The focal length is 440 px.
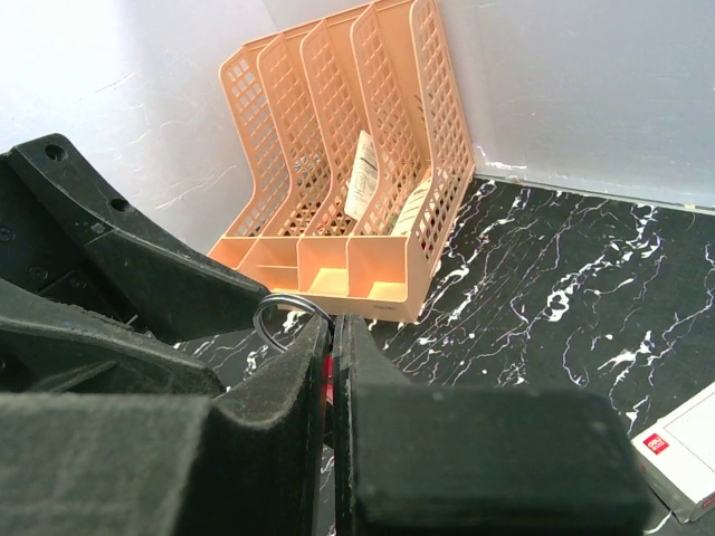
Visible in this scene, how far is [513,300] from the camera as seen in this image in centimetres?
50.3

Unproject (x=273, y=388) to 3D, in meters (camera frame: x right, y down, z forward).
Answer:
(-0.016, 0.022, 0.082)

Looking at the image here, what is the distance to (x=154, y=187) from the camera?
0.728 m

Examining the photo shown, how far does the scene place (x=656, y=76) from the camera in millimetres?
455

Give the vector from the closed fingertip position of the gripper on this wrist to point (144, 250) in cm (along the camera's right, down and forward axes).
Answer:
(-7.6, -2.5, 2.2)

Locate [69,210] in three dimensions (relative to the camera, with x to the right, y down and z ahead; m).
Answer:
(-0.114, -0.024, 0.172)

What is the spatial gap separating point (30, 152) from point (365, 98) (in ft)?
1.516

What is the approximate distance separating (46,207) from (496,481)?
8.01 inches

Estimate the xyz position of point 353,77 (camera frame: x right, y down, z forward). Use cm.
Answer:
(-0.7, -29.2, 65.8)

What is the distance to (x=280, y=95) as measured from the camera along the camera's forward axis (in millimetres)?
672

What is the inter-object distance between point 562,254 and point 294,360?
0.498 metres

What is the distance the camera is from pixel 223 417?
4.0 centimetres

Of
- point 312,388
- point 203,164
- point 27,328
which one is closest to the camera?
point 312,388

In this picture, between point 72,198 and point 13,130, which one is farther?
point 13,130

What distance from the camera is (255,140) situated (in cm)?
71.9

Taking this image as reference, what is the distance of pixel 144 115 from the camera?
68.9 cm

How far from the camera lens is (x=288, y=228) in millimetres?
692

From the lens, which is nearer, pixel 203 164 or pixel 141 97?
pixel 141 97

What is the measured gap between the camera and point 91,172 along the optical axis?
183mm

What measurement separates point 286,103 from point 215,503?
71.1cm

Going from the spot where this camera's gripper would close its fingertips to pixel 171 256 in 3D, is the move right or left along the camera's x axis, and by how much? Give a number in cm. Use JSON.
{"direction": "left", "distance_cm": 6.4}

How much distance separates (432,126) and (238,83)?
12.90 inches

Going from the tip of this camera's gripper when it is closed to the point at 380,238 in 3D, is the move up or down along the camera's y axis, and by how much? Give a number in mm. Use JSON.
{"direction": "up", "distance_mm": 58}

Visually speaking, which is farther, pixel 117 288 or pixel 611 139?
pixel 611 139

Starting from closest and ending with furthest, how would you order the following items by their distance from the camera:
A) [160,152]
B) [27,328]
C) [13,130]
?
[27,328] < [13,130] < [160,152]

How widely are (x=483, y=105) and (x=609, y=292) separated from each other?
12.50 inches

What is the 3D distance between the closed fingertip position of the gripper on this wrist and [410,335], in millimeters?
389
